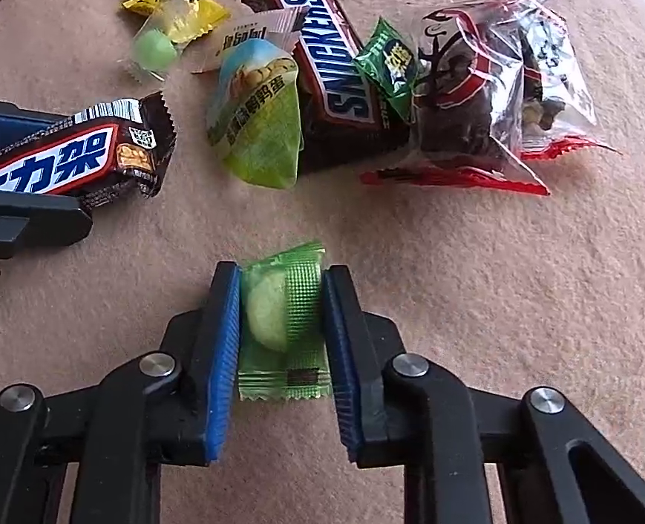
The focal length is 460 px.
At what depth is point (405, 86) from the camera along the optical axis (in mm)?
136

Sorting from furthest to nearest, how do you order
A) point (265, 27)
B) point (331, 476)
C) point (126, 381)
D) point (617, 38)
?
point (617, 38) → point (265, 27) → point (331, 476) → point (126, 381)

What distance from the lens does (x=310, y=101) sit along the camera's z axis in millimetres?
133

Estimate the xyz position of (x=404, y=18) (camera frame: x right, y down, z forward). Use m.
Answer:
(0.036, -0.098, 0.167)

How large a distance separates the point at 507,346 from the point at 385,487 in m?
0.053

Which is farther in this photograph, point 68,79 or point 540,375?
point 68,79

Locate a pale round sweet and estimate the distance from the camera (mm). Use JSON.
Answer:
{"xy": [283, 318], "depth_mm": 118}

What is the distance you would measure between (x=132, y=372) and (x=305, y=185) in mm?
83

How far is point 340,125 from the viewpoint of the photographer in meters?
0.139

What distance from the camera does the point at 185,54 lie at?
0.509 feet

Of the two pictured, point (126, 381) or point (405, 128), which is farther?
point (405, 128)

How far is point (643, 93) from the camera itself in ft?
0.529

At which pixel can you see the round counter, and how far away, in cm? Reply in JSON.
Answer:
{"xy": [608, 362], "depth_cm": 12.8}

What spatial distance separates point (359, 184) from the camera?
0.468 ft

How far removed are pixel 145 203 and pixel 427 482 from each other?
0.115 metres

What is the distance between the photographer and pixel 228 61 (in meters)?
0.139

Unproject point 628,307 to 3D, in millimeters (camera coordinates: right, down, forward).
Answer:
(106, 22, 133)

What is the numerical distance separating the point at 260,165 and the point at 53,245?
6.9 cm

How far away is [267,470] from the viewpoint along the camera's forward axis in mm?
115
